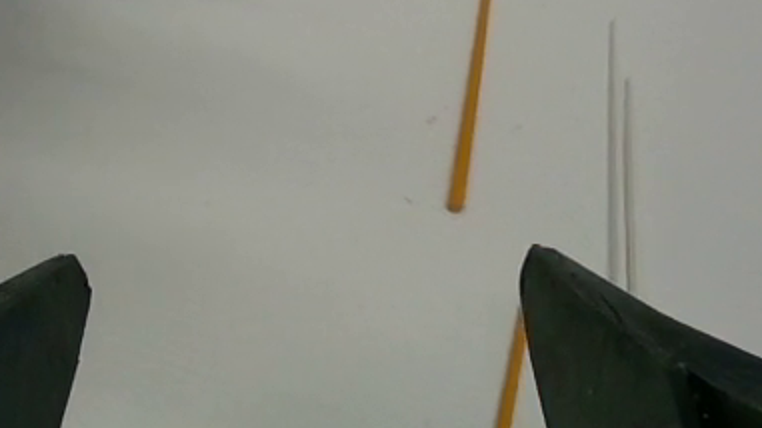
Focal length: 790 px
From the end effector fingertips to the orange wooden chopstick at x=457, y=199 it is 0.24 metres.
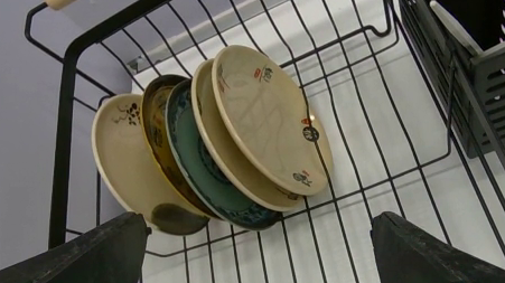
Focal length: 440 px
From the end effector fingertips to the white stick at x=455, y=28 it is 0.17 metres.
